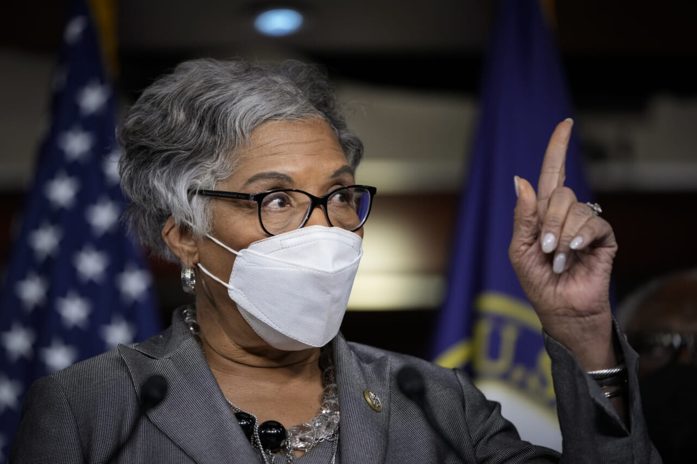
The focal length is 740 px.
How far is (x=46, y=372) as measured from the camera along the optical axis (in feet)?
10.5

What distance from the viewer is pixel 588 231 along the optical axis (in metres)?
1.44

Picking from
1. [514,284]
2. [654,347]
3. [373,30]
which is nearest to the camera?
[654,347]

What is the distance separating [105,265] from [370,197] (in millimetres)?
1875

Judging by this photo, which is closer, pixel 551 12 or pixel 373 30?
pixel 551 12

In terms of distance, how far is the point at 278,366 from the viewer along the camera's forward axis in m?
1.79

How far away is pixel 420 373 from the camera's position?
1.73 metres

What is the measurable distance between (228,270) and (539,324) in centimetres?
178

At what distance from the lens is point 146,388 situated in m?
1.45

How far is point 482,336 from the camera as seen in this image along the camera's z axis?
312cm

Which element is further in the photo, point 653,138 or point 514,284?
point 653,138

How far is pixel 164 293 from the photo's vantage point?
5.04 metres

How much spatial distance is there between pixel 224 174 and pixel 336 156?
28 centimetres

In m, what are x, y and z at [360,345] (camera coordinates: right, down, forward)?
(0.03, 0.30, 1.98)

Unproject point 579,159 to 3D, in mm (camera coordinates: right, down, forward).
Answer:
(1057, -334, 3389)

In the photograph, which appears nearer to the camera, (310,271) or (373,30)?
(310,271)

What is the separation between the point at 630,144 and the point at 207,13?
10.2ft

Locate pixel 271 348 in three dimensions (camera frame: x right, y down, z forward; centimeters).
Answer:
(-18, 28, 178)

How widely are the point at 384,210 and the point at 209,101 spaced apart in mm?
3510

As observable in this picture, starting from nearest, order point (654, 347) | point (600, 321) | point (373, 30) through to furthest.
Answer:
point (600, 321) → point (654, 347) → point (373, 30)

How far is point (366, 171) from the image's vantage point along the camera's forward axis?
17.5ft

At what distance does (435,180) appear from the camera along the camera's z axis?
535 centimetres

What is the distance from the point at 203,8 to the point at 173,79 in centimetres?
272
